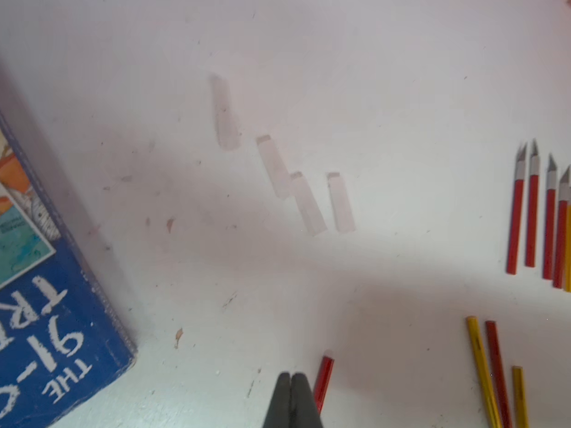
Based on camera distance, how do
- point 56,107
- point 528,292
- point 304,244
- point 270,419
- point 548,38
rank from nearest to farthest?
point 270,419, point 56,107, point 304,244, point 528,292, point 548,38

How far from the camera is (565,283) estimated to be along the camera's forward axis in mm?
335

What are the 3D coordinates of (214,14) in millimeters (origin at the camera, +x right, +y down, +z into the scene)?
(-49, -129, 215)

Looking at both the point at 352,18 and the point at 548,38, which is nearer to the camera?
the point at 352,18

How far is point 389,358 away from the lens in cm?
23.7

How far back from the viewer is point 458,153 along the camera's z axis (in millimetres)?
294

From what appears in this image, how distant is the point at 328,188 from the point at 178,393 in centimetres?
16.0

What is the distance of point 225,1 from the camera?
219 millimetres

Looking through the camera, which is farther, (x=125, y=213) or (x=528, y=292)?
(x=528, y=292)

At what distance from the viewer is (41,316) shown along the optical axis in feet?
0.455

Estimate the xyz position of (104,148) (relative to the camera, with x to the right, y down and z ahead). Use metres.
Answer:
(-0.104, -0.035, 0.179)

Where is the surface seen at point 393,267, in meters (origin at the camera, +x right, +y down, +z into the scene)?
(0.088, 0.041, 0.249)

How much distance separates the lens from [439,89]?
29.4 cm

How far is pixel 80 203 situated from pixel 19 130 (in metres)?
0.045

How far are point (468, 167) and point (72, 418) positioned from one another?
34.8cm

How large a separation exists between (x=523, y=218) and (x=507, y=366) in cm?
14.1

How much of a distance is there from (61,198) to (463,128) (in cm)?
33.1

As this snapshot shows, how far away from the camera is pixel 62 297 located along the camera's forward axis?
0.143 metres

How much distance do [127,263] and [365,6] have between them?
10.64 inches

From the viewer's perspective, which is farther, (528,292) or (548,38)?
(548,38)

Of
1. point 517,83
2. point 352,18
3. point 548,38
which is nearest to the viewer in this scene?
point 352,18

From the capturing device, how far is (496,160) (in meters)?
0.315

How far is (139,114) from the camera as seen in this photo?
18.8cm
